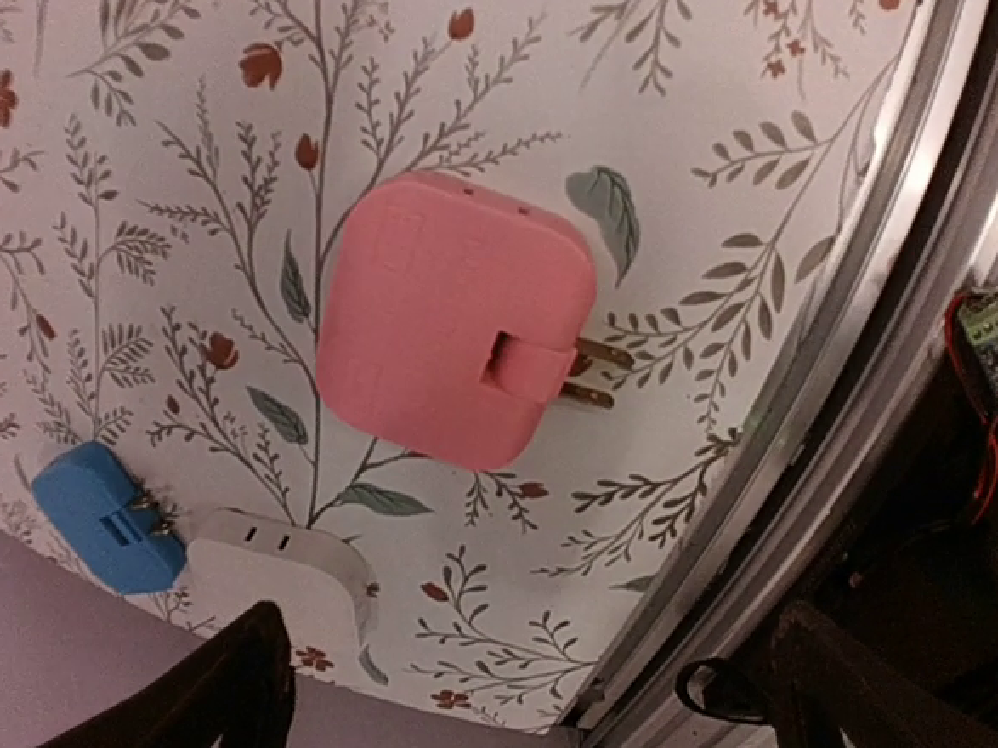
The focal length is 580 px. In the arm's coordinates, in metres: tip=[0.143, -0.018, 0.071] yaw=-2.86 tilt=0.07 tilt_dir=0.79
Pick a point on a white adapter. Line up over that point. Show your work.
White adapter: at (279, 575)
Spot straight below the gripper: (546, 425)
Offset right in the picture ≈ -0.087 m
Offset up in the picture ≈ -0.058 m
Picture right, in the arm's axes = (cos(yaw), sin(yaw)) = (cos(-2.86), sin(-2.86)) = (-0.961, -0.278)
Picture up, in the arm's axes = (-sin(yaw), cos(yaw)) = (0.278, -0.961)
Move = offset right * picture right + offset up * picture up = -0.087 * (-0.961, -0.278) + (-0.058) * (0.278, -0.961) = (0.067, 0.080) m
New position = tip + move = (0.143, -0.018) + (0.067, 0.080) = (0.210, 0.062) m
Distance to move = sqrt(0.067^2 + 0.080^2) = 0.104 m
Lined up to begin with (within 0.02 m)? 0.104 >= 0.02, so no
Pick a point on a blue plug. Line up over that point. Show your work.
Blue plug: at (101, 515)
Spot straight below the gripper: (546, 425)
Offset right in the picture ≈ -0.166 m
Offset up in the picture ≈ -0.047 m
Picture right, in the arm's axes = (cos(yaw), sin(yaw)) = (cos(-2.86), sin(-2.86)) = (-0.961, -0.278)
Picture up, in the arm's axes = (-sin(yaw), cos(yaw)) = (0.278, -0.961)
Move = offset right * picture right + offset up * picture up = -0.166 * (-0.961, -0.278) + (-0.047) * (0.278, -0.961) = (0.146, 0.091) m
New position = tip + move = (0.143, -0.018) + (0.146, 0.091) = (0.289, 0.073) m
Distance to move = sqrt(0.146^2 + 0.091^2) = 0.172 m
Lined up to begin with (within 0.02 m)? 0.172 >= 0.02, so no
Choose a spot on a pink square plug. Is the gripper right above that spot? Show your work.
Pink square plug: at (453, 320)
Spot straight below the gripper: (546, 425)
Offset right in the picture ≈ -0.020 m
Offset up in the picture ≈ 0.037 m
Picture right, in the arm's axes = (cos(yaw), sin(yaw)) = (cos(-2.86), sin(-2.86)) = (-0.961, -0.278)
Picture up, in the arm's axes = (-sin(yaw), cos(yaw)) = (0.278, -0.961)
Move = offset right * picture right + offset up * picture up = -0.020 * (-0.961, -0.278) + 0.037 * (0.278, -0.961) = (0.030, -0.030) m
New position = tip + move = (0.143, -0.018) + (0.030, -0.030) = (0.173, -0.048) m
Distance to move = sqrt(0.030^2 + (-0.030)^2) = 0.042 m
Lined up (within 0.02 m)? 0.042 >= 0.02, so no
